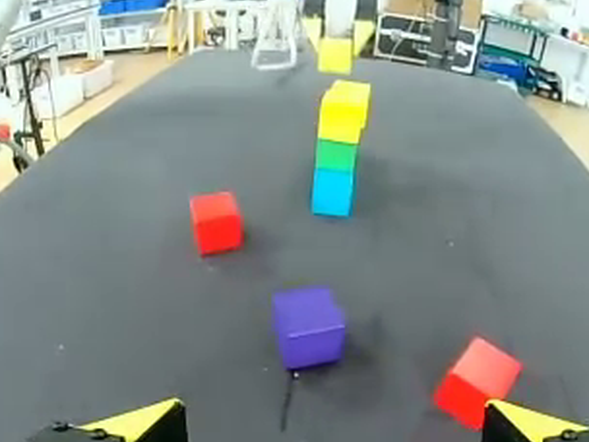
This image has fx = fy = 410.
### Find the true width of the purple cube located at (310, 324).
3.4 cm

### How far is the purple cube located at (310, 324) from where the picture was taken?
19.7 cm

